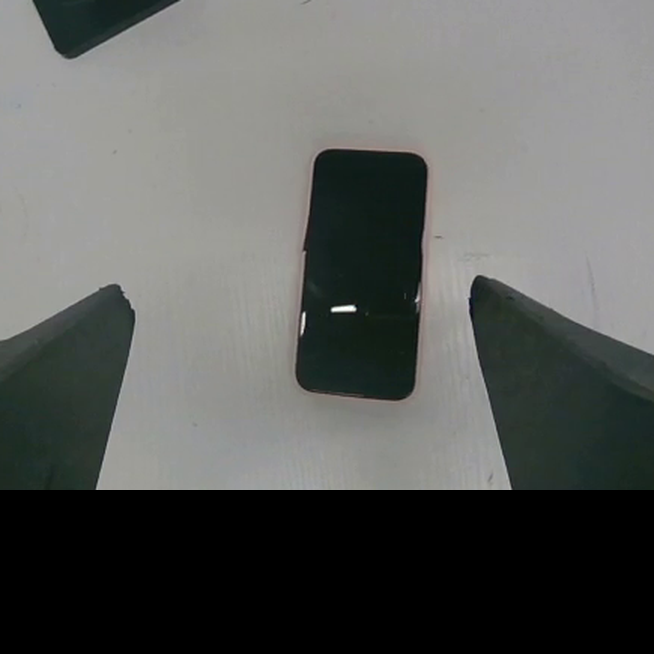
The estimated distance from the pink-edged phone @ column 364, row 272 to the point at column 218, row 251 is 9.1 cm.
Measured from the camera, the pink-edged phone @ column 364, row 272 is 34.2 cm away.
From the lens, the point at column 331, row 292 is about 34.3 cm away.
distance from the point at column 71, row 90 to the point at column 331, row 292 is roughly 21.7 cm
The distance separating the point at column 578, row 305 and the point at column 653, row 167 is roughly 9.3 cm.
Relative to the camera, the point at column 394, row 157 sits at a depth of 35.1 cm.
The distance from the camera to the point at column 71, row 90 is 37.7 cm.
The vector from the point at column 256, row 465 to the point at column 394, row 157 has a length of 20.0 cm.
